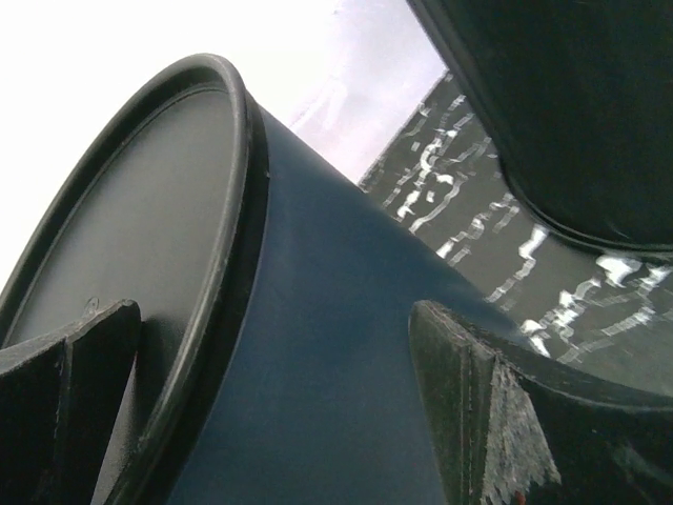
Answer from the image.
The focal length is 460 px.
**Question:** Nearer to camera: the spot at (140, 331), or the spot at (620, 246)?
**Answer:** The spot at (140, 331)

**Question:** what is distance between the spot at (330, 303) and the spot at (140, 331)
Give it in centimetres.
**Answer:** 6.3 cm

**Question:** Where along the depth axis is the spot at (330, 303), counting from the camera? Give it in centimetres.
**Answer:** 13.3 cm

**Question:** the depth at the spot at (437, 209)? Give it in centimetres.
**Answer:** 41.1 cm

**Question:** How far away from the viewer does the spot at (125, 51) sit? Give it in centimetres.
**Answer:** 35.4 cm

